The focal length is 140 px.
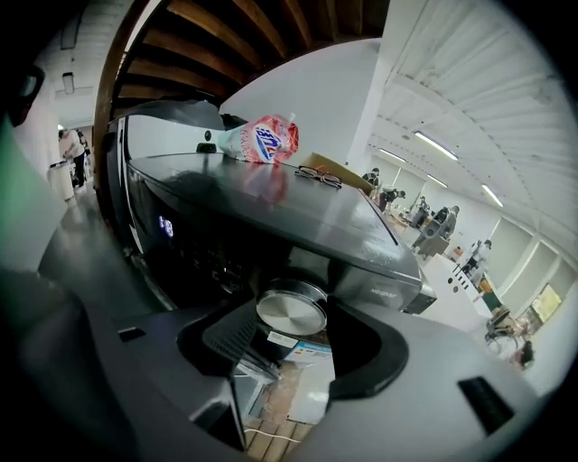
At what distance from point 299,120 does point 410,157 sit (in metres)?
5.357

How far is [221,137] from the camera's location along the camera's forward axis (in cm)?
39.1

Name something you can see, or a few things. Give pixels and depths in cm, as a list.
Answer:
- dial (293, 310): 9.8 cm

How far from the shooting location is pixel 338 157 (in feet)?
4.345

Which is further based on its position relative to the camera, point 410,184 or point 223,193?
point 410,184

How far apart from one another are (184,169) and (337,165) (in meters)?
1.013

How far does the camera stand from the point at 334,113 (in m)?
1.116

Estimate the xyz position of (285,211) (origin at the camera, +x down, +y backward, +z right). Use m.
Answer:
(-0.016, -0.124, -0.004)

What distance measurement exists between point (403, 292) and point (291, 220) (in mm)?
120

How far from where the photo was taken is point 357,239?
0.377 ft

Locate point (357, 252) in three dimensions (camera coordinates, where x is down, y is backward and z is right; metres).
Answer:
(0.018, -0.102, 0.053)

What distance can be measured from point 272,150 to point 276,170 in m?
0.202

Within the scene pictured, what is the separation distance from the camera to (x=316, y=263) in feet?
0.327

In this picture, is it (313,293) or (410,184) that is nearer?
(313,293)

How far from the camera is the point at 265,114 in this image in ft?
4.153

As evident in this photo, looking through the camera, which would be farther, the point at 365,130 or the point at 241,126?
the point at 365,130

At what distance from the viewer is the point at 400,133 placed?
276.2 centimetres

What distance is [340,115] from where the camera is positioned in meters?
1.110
